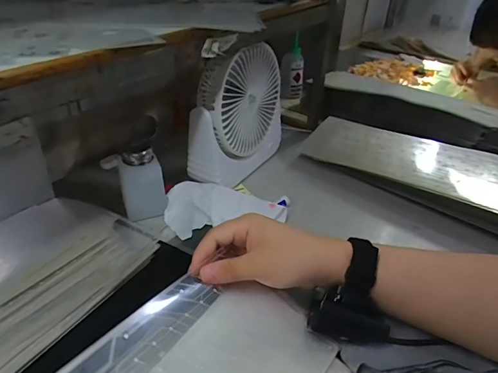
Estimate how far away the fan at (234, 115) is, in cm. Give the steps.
Opposite edges: (238, 49), (233, 187)
Actual size ≈ 21.1 cm
Size in the image = sqrt((238 - 233)^2 + (187 - 49)^2) = 138 px
Focal length ≈ 380 px
Distance from the camera = focal length * actual size / size in the image = 380 * 21.1 / 138 = 58.1 cm
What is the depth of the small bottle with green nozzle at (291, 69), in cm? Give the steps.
Opposite edges: (298, 30), (298, 99)
Actual size ≈ 15.8 cm
Size in the image = 99 - 30 = 69 px
Distance from the camera = focal length * actual size / size in the image = 380 * 15.8 / 69 = 87.0 cm
